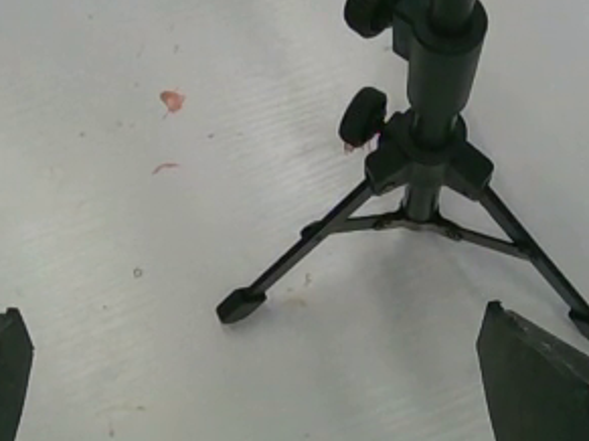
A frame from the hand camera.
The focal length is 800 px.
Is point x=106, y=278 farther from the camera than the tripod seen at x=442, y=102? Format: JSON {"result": true}
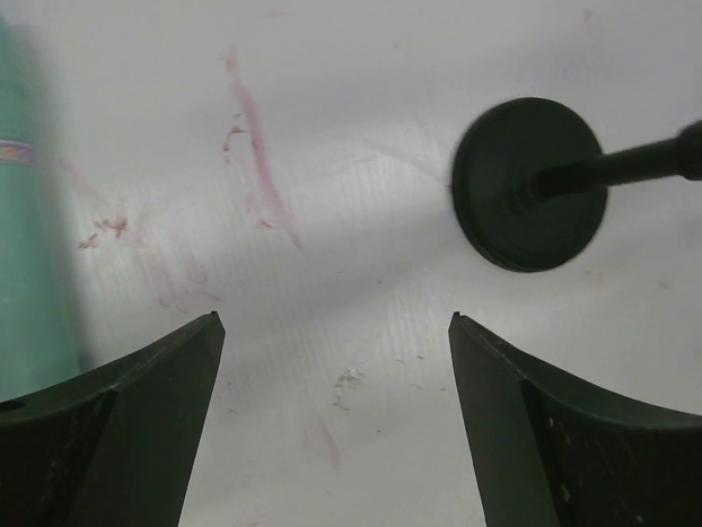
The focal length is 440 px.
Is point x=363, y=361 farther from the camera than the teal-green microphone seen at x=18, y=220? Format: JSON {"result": true}
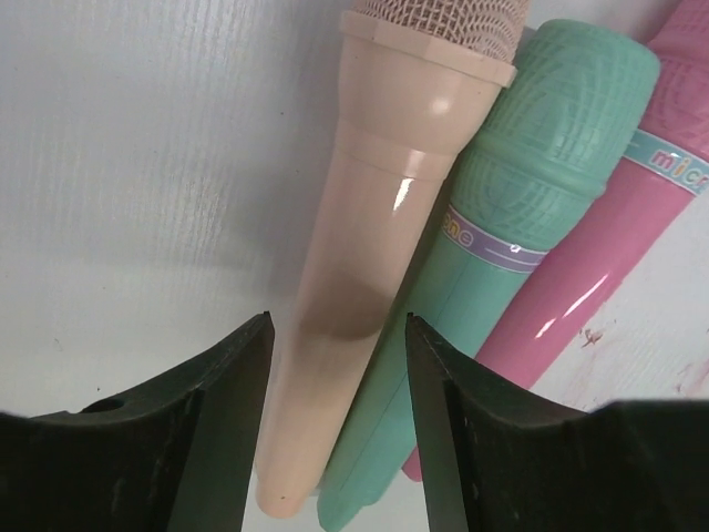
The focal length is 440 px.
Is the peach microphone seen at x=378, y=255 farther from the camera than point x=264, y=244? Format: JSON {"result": false}
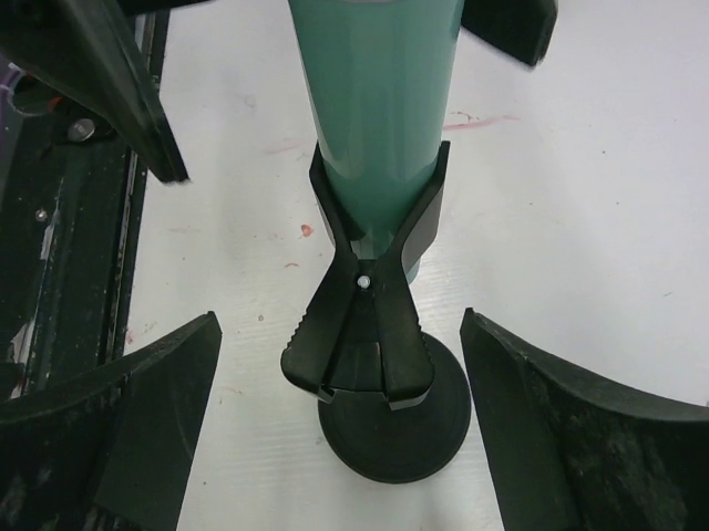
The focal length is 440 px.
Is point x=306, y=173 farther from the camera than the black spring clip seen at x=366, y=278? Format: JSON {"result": true}
